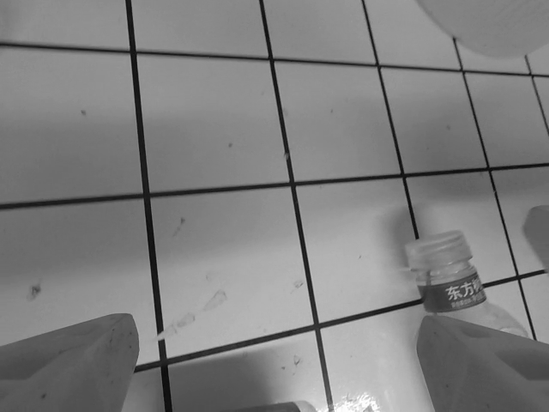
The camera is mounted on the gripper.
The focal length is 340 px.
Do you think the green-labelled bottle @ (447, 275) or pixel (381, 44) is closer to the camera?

the green-labelled bottle @ (447, 275)

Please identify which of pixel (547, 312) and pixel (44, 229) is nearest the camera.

pixel (44, 229)

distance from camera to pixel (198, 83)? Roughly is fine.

about 24 cm

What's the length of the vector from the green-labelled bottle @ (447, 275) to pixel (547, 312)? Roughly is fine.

about 16 cm

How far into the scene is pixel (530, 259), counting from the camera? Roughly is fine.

about 31 cm

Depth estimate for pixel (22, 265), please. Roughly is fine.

about 18 cm

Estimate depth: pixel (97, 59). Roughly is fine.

about 22 cm

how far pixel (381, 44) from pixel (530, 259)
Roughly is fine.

about 24 cm

